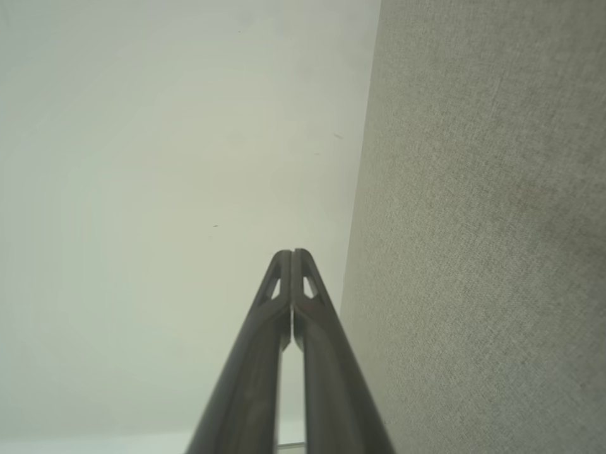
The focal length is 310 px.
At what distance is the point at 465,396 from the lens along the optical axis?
0.594ft

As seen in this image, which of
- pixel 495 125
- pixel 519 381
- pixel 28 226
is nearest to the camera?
pixel 519 381

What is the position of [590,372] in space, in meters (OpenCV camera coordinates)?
(0.112, 0.056, 0.112)

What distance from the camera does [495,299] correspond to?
0.529 ft

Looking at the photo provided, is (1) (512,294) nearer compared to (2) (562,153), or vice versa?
(2) (562,153)

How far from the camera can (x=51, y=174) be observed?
1.426ft

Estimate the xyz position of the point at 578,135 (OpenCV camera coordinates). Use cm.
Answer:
(10.8, -3.6, 12.0)

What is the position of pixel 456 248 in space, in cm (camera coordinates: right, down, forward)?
(9.7, 1.4, 19.5)

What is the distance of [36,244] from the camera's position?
0.459m

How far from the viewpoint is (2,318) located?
0.488 metres

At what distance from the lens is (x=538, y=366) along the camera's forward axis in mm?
134

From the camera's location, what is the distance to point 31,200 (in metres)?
0.438

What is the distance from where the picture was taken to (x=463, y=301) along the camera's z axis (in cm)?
18.7

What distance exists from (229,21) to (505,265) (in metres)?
0.452

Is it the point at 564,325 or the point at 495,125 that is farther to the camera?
the point at 495,125

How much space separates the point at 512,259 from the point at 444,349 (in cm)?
8.7

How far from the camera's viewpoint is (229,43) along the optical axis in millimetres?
442

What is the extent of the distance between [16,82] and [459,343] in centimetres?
56.5

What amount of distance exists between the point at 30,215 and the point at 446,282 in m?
0.550

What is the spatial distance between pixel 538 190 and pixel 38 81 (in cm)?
54.0

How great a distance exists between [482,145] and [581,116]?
57 mm

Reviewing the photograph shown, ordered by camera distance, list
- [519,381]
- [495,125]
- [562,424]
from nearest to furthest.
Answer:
[562,424] → [519,381] → [495,125]

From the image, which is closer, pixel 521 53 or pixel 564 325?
pixel 564 325
